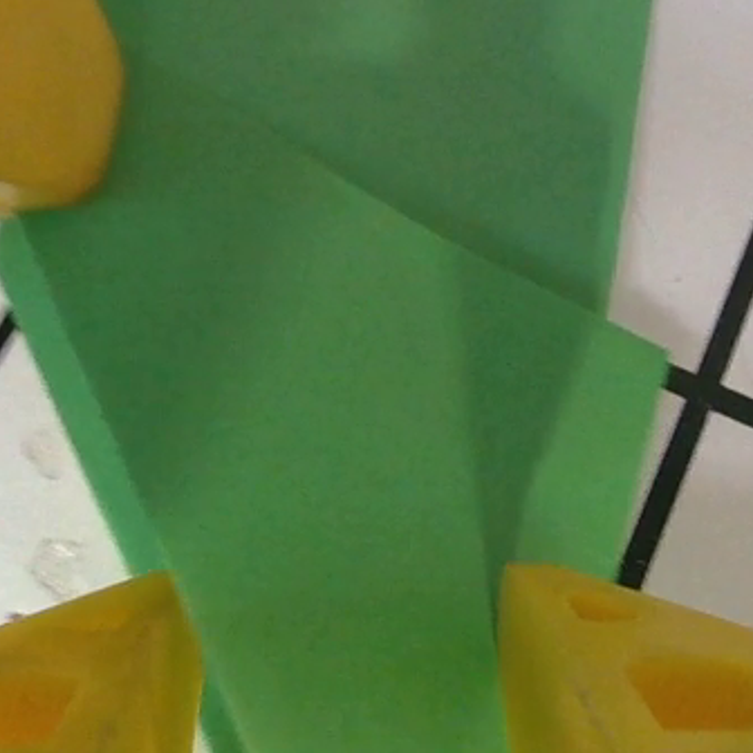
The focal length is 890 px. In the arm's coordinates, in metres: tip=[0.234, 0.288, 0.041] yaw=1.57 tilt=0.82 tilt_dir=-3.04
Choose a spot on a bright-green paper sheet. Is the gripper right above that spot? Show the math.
Bright-green paper sheet: at (279, 471)
Spot straight below the gripper: (348, 618)
Error right in the picture ~ -0.007 m
Error up in the picture ~ 0.015 m
Picture right, in the arm's axes = (cos(yaw), sin(yaw)) = (cos(1.57), sin(1.57)) = (0.001, 1.000)
Picture up, in the arm's axes = (-sin(yaw), cos(yaw)) = (-1.000, 0.001)
Move = error right * picture right + error up * picture up = -0.007 * (0.001, 1.000) + 0.015 * (-1.000, 0.001) = (-0.015, -0.007) m
Goal = tip + move = (0.234, 0.288) + (-0.015, -0.007) = (0.219, 0.281) m
Length of the move = sqrt((-0.015)**2 + (-0.007)**2) = 0.017 m
Lined up (within 0.02 m)? 0.017 < 0.02, so yes
